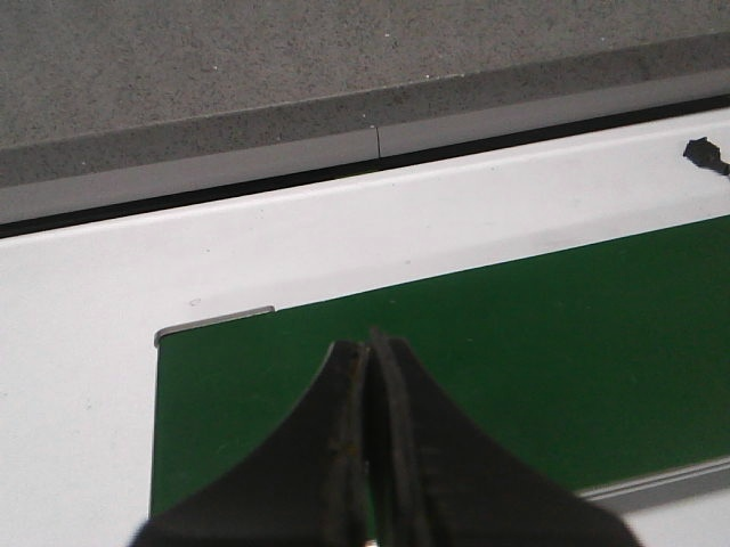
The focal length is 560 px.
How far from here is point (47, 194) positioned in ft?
1.672

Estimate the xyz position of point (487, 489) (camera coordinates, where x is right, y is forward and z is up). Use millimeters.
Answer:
(14, 65, -28)

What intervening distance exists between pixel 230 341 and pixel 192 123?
0.205 m

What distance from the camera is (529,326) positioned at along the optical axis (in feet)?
1.130

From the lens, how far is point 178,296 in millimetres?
466

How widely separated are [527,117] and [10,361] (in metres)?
0.488

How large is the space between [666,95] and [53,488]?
0.608 meters

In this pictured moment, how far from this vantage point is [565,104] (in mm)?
519

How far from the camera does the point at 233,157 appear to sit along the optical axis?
508 mm

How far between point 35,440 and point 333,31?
1.369 feet

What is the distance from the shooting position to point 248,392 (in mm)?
334

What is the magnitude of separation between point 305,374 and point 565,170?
321 millimetres

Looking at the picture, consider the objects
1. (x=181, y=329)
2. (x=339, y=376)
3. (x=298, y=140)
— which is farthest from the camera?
(x=298, y=140)

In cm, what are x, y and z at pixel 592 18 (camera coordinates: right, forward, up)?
(20.2, 50.3, 20.5)

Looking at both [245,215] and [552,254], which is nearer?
[552,254]

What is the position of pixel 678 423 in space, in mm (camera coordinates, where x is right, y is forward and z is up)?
(166, 300, -93)

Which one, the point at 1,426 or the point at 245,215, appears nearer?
the point at 1,426

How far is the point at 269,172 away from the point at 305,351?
236 millimetres

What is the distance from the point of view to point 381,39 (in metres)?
0.514

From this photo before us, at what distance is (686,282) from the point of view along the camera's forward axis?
1.162ft

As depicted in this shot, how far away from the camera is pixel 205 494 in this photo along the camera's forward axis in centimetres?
6.4

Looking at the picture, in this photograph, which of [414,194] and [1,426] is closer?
[1,426]

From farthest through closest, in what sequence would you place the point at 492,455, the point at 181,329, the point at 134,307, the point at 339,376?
the point at 134,307
the point at 181,329
the point at 339,376
the point at 492,455
